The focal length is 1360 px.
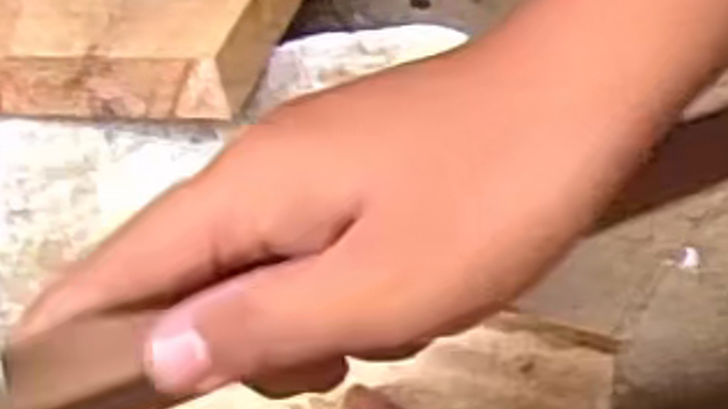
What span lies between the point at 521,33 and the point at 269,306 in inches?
3.33

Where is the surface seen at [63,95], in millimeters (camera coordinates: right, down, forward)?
(-113, -41, 526)

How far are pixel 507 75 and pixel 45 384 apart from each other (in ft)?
0.430

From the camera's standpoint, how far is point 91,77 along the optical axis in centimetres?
51.5

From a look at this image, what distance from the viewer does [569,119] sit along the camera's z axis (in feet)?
0.976

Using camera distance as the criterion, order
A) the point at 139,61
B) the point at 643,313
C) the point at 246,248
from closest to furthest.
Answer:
the point at 246,248, the point at 139,61, the point at 643,313

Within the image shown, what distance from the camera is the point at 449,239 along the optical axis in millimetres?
301

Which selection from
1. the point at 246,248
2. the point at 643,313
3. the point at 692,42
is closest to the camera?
the point at 692,42

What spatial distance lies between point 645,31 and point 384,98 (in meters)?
0.063

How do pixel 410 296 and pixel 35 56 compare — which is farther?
pixel 35 56

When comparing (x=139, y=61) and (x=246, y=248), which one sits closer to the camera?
(x=246, y=248)

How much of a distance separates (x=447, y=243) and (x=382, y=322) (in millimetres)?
23

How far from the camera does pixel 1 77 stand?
1.738 ft

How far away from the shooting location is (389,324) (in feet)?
1.000

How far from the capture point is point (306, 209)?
311mm

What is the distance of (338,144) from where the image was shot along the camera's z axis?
0.309 meters

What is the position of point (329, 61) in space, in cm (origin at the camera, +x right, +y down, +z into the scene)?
(-1.4, -5.6, 53.7)

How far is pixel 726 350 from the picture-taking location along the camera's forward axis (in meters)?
0.565

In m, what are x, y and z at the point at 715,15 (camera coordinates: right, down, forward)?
(0.077, -0.042, 0.292)

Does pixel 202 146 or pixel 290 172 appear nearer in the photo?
pixel 290 172

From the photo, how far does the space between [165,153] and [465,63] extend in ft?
0.800

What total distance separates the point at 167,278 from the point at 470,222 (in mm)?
77

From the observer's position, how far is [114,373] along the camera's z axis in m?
0.333
